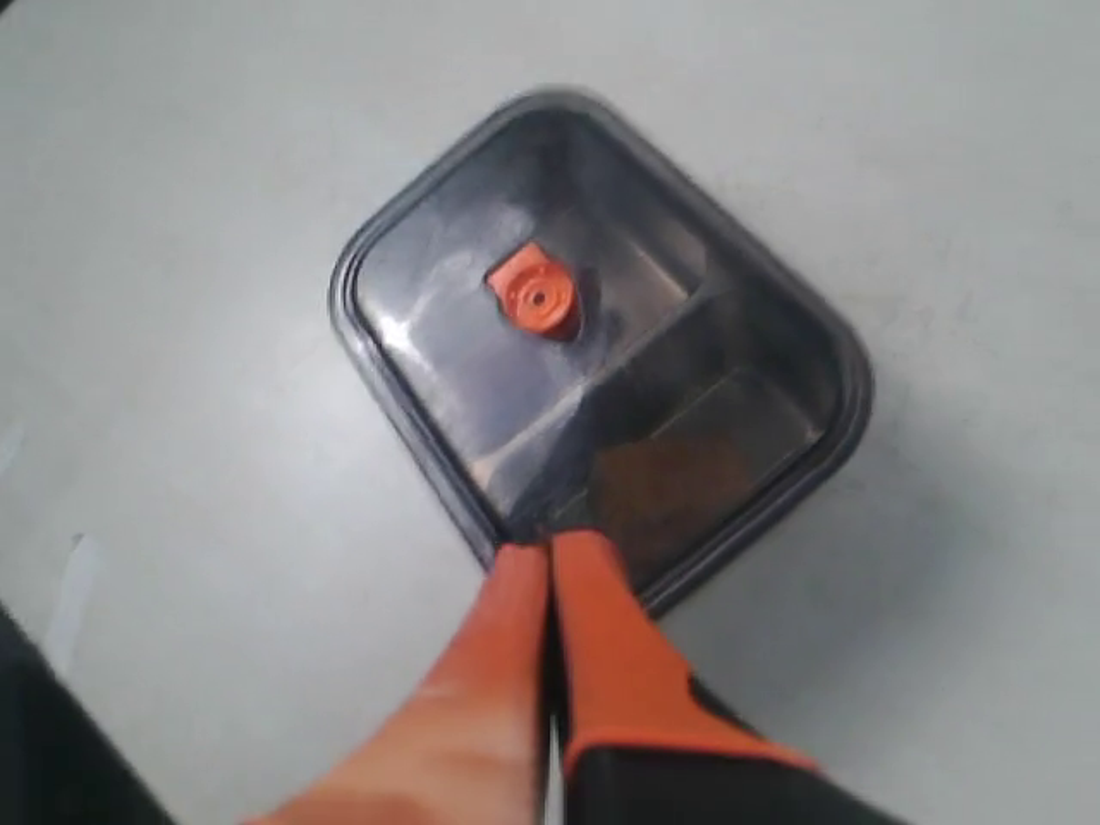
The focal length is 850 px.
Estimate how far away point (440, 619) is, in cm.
37.8
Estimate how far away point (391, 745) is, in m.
0.071
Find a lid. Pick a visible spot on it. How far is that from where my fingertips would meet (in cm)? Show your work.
Where the fingertips would meet: at (558, 617), depth: about 12.0 cm
Lid: at (586, 353), depth: about 36.1 cm
Ahead = object depth - fingertip depth = 36.1 - 12.0 = 24.1 cm
Right of the fingertips: about 1.5 cm
Down from the fingertips: about -4.5 cm
Distance = sqrt(ahead^2 + right^2 + down^2) = sqrt(24.1^2 + 1.5^2 + (-4.5)^2) = 24.6 cm
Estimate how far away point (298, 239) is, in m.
0.508
